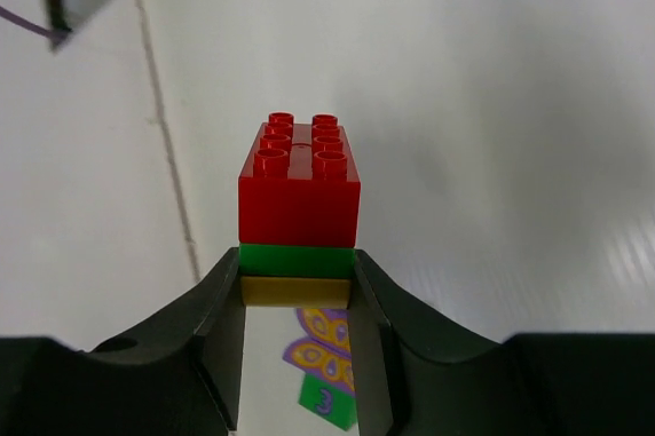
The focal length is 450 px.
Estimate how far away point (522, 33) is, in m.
0.21
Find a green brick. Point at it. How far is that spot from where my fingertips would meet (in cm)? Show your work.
Where the fingertips would meet: at (296, 261), depth ≈ 14.9 cm
Green brick: at (294, 261), depth ≈ 12.4 cm
Ahead = object depth - fingertip depth = 12.4 - 14.9 = -2.5 cm
Right of the fingertips ≈ 0.0 cm
Down from the fingertips ≈ -0.3 cm
Total distance = √(ahead² + right² + down²) = √((-2.5)² + 0.0² + (-0.3)²) = 2.5 cm
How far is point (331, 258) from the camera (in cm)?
12.4
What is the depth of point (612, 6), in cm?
19.6
